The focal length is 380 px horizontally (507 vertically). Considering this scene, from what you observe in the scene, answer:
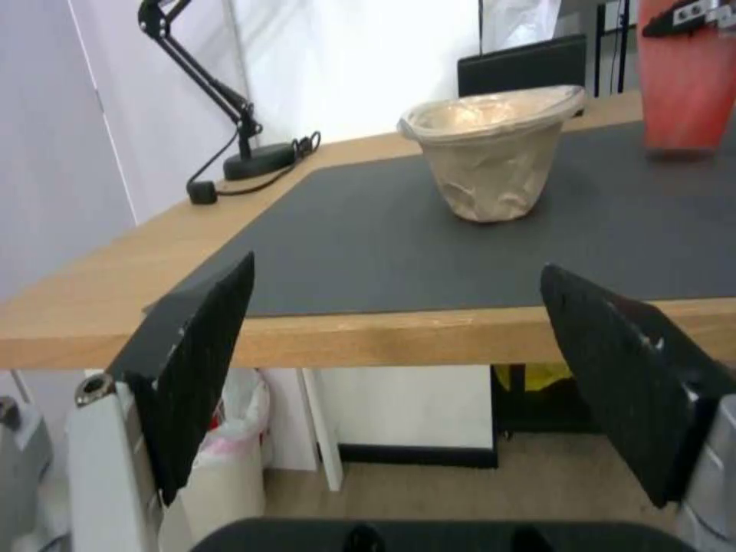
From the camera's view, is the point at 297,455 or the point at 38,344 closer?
the point at 38,344

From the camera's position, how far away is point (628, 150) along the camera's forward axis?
40.2cm

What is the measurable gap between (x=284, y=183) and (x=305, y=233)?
0.228 metres

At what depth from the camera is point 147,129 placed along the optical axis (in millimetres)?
982

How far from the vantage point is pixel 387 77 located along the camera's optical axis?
2.625 ft

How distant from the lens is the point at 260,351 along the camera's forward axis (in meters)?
0.265

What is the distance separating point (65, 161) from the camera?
0.902 meters

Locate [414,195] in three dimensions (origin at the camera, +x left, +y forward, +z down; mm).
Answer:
(-53, 418, -70)

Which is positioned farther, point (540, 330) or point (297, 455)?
point (297, 455)

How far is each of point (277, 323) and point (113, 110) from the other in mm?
1020

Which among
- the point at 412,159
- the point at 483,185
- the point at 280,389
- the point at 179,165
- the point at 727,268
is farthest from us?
the point at 280,389

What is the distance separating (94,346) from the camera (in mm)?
304

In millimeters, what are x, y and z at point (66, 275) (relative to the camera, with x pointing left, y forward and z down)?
(347, 425, -3)

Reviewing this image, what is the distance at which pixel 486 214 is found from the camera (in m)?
0.300

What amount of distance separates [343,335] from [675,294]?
18.9 cm

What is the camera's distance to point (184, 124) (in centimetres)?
95.2

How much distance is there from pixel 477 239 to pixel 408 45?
58.6cm

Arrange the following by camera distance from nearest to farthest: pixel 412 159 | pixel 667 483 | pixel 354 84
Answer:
pixel 667 483 → pixel 412 159 → pixel 354 84

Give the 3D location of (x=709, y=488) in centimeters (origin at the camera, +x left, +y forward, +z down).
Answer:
(-6.6, 7.1, 3.0)

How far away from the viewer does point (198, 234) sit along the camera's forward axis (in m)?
0.458

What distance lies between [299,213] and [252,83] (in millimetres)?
557

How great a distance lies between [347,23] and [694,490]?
846 mm

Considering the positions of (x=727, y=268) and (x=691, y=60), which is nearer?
(x=727, y=268)
